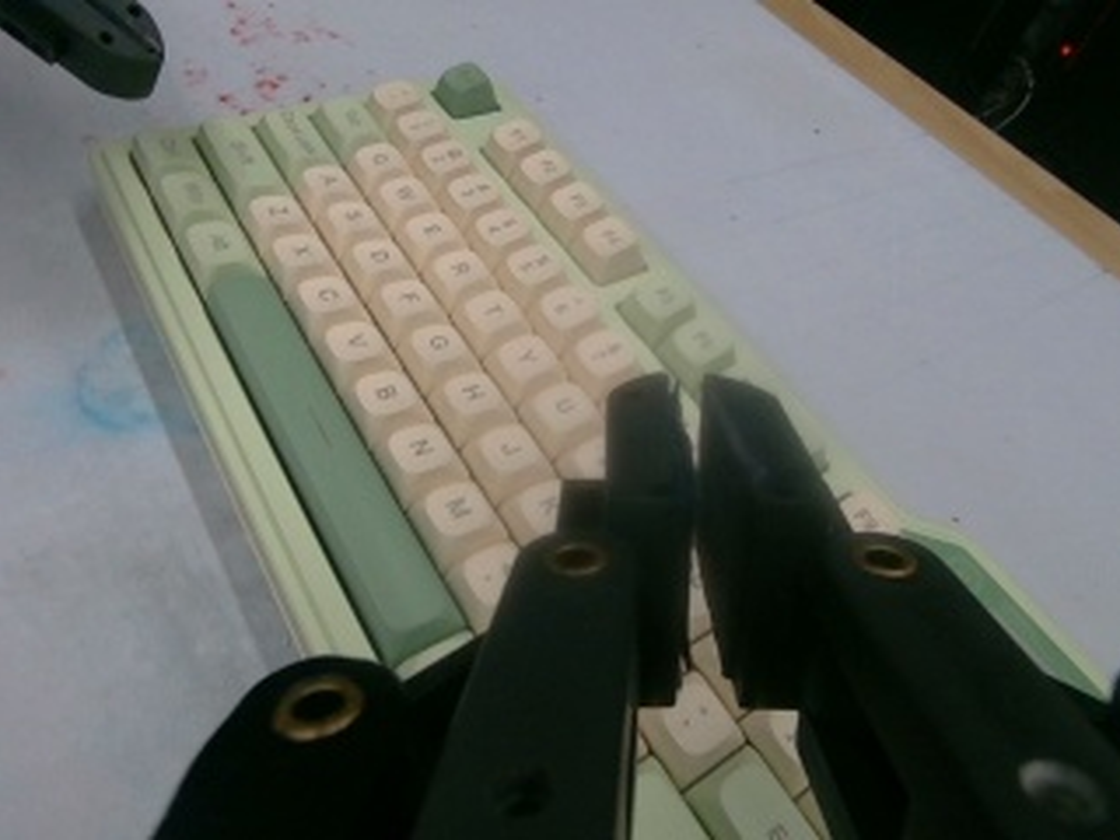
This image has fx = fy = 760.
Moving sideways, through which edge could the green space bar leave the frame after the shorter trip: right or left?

left

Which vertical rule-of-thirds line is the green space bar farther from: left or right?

right

